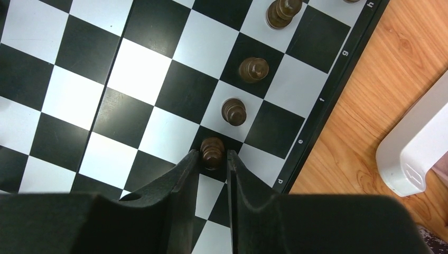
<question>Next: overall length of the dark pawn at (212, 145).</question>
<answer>around 0.020 m</answer>
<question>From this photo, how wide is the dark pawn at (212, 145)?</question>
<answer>around 0.014 m</answer>
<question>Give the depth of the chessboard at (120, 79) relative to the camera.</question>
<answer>around 0.141 m</answer>
